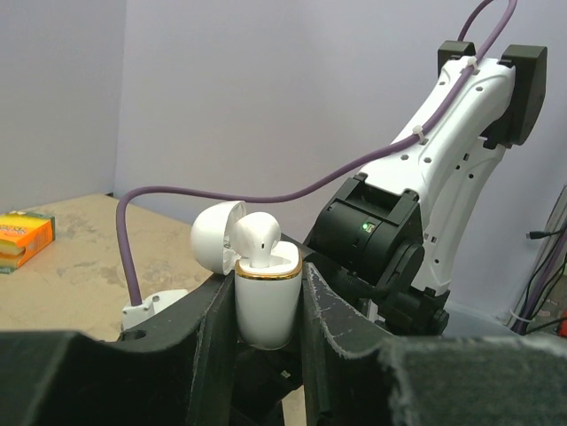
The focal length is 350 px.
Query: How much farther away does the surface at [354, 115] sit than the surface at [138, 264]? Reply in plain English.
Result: That's about 9.6 centimetres.
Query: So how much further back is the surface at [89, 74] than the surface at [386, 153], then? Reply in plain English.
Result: By about 48.6 centimetres.
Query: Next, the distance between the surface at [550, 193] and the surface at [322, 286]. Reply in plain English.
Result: Straight line: 72.0 centimetres.
